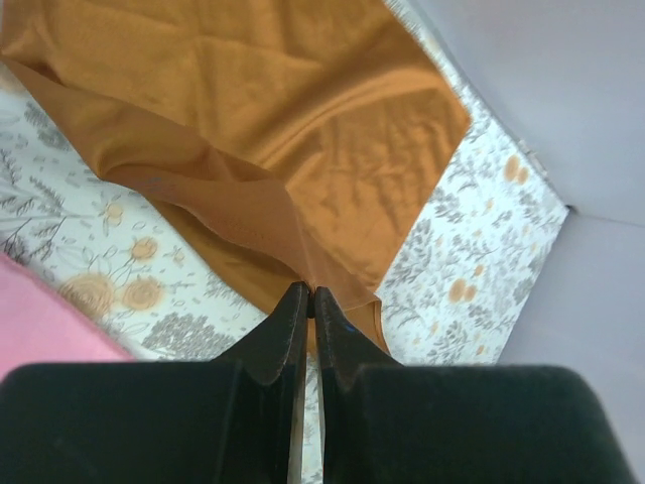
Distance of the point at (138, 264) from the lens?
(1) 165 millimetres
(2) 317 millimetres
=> (2) 317 millimetres
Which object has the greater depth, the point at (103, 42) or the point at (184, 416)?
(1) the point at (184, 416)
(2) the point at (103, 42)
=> (2) the point at (103, 42)
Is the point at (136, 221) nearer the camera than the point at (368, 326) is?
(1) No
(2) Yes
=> (2) Yes
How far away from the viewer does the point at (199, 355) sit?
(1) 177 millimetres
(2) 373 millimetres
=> (2) 373 millimetres
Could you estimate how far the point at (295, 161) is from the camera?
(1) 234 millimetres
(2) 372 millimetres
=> (2) 372 millimetres
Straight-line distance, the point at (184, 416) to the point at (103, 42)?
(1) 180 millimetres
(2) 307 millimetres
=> (2) 307 millimetres
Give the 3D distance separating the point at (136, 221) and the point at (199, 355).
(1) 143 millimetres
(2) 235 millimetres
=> (1) 143 millimetres
